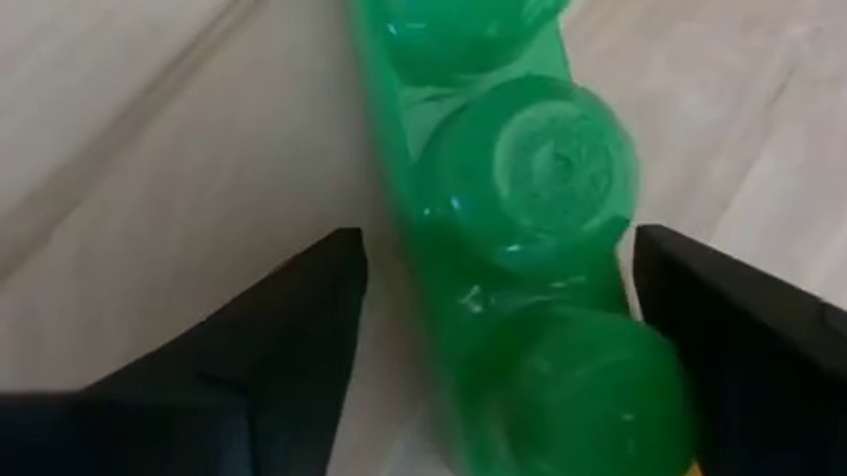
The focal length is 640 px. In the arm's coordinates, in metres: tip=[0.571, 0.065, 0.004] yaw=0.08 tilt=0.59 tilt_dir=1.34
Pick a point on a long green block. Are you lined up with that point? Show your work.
Long green block: pixel (483, 124)
Going straight down, the gripper lands at: (491, 254)
Gap right in the image ≈ -0.011 m
Gap up in the image ≈ 0.015 m
Image right, in the arm's axes = (cos(yaw), sin(yaw)) = (cos(0.08), sin(0.08)) = (0.997, 0.080)
Image up, in the arm's axes = (-sin(yaw), cos(yaw)) = (-0.080, 0.997)
Move = gap right × image right + gap up × image up = -0.011 × (0.997, 0.080) + 0.015 × (-0.080, 0.997) = (-0.012, 0.014) m
New position = tip + move = (0.571, 0.065) + (-0.012, 0.014) = (0.559, 0.079) m
Length of the move = √((-0.012)² + 0.014²) = 0.018 m
Lined up (within 0.02 m)? 0.018 < 0.02, so yes
